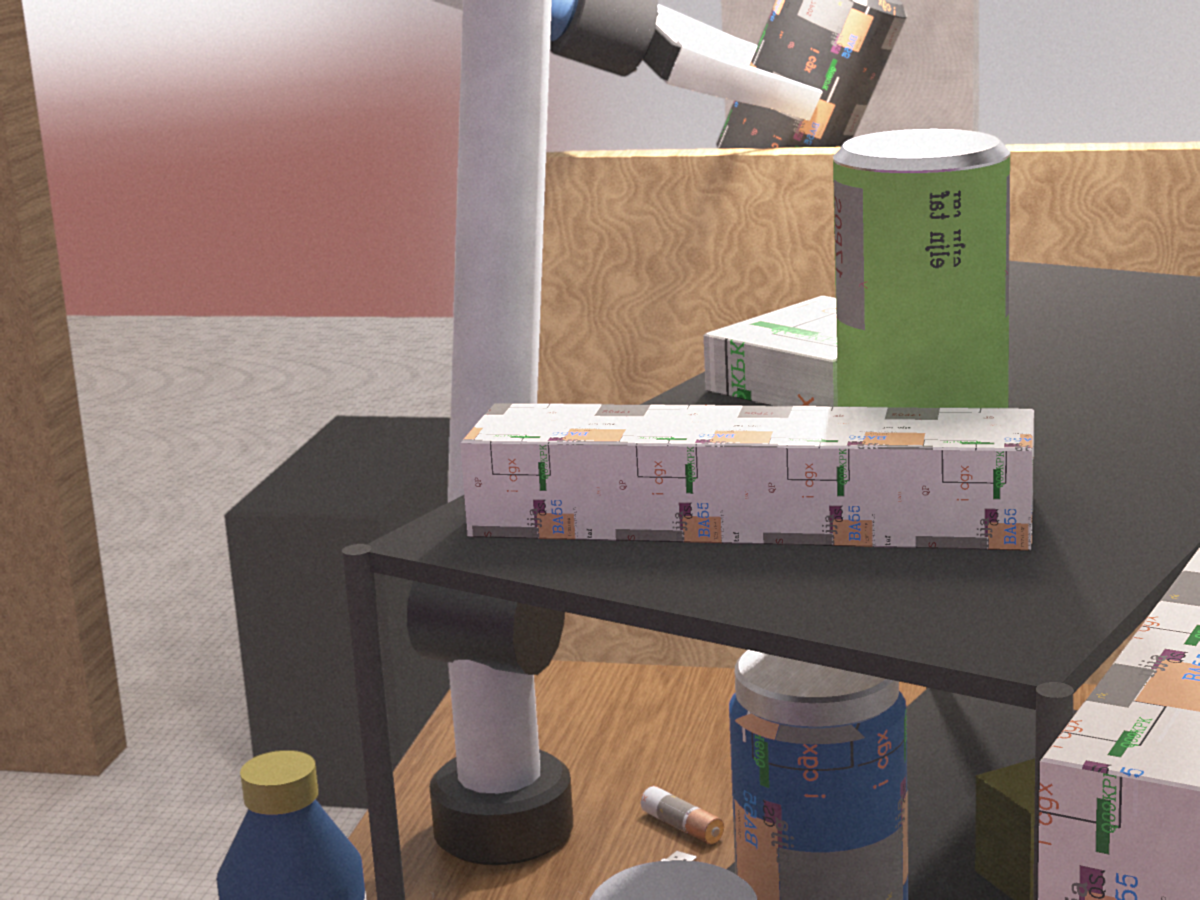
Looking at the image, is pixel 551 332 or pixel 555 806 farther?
pixel 551 332

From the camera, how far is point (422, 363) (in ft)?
17.257

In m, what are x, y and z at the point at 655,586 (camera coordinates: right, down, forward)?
(0.019, 0.046, 0.691)

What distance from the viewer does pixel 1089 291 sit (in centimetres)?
103.2

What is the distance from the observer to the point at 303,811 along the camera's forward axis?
0.824 metres

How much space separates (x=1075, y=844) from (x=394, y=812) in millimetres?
333

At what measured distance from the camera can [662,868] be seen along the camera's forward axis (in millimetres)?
834

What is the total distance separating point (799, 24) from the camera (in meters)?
1.303

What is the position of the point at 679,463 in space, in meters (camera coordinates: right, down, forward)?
(0.028, 0.005, 0.719)

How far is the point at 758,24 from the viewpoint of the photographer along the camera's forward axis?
3.446 meters

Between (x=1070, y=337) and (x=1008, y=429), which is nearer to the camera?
(x=1008, y=429)

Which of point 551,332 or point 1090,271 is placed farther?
point 551,332

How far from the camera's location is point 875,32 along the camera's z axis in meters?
1.301

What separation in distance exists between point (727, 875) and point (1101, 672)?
0.605 m

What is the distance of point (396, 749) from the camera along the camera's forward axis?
9.637ft

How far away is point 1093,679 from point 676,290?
37.9 cm

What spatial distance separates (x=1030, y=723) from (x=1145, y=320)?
27.7 centimetres
